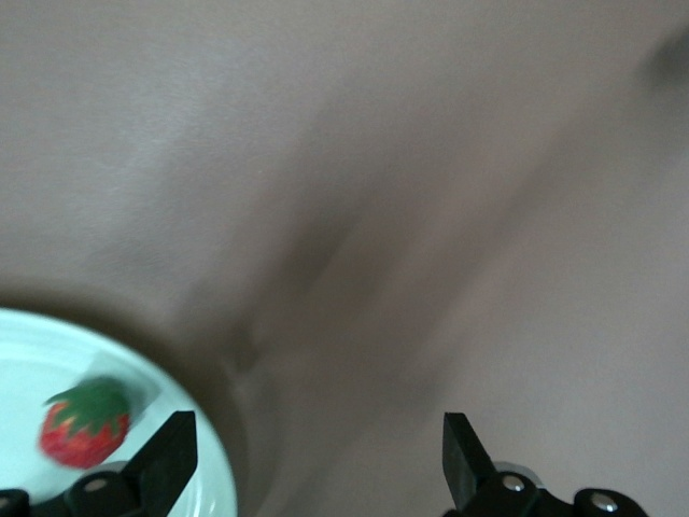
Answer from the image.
How much distance separates the camera from pixel column 671, row 212? Report lengths in centimeters.

24.0 cm

Need depth of pixel column 381, row 185 from the camera. Report lengths in centimeters.

19.6 cm

Roughly how much farther back than pixel column 470, row 75 is pixel column 427, row 460? Report lengths in centimeters.

3.4 cm

Pixel column 452, row 106 is it farther from camera than pixel column 114, row 136? True or false?

true

quick q: pixel column 464, row 380 under 10 cm from the cam? True or false?

false

Now find how far pixel column 427, row 460 is from pixel column 114, row 136. Report lengths in centimeters.

22.2 cm

What is the Euclidean distance between pixel column 452, row 106 and pixel column 464, row 380? Report lengths in centimeters.

14.3 cm

